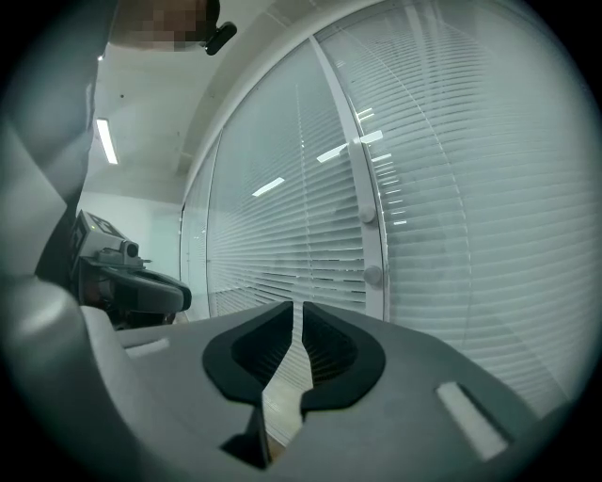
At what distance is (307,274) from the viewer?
13.43 inches

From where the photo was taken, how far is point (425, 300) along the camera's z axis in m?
0.166

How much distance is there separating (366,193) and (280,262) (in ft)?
0.950

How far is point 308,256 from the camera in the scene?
0.340 m

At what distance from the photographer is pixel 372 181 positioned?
0.238 metres

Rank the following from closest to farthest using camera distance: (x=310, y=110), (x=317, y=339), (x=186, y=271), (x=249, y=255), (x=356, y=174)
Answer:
(x=317, y=339)
(x=356, y=174)
(x=310, y=110)
(x=249, y=255)
(x=186, y=271)

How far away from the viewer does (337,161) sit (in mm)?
294

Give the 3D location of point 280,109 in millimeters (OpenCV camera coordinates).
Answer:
(-86, -513, 454)

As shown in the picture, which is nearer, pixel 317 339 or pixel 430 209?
pixel 317 339

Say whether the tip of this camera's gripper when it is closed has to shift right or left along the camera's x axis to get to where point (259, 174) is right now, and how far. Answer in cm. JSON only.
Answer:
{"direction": "left", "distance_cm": 15.7}

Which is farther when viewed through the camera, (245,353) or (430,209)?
(430,209)

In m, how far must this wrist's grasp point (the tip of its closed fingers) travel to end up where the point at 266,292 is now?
0.375

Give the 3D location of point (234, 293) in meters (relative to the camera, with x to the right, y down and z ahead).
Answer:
(-0.309, 0.257, 0.591)

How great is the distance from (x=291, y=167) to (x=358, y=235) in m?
0.288

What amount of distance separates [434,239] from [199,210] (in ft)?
4.959

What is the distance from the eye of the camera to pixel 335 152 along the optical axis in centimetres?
29.9

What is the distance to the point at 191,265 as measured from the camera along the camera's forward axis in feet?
4.318

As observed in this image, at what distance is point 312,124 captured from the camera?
0.349 meters

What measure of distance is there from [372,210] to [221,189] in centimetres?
84.4

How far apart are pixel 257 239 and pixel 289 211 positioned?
0.564 feet

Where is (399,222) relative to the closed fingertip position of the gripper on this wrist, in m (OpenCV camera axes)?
(0.166, -0.077, 0.099)

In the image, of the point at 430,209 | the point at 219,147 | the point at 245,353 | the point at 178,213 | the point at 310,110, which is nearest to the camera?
the point at 245,353

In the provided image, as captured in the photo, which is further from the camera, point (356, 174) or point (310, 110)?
point (310, 110)

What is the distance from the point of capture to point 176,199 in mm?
2423

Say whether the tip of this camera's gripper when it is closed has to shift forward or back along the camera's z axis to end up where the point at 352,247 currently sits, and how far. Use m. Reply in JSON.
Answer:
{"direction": "forward", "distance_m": 0.159}

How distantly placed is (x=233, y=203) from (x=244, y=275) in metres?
0.338

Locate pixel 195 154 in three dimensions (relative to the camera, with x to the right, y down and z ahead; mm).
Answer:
(-1906, -1469, 1963)
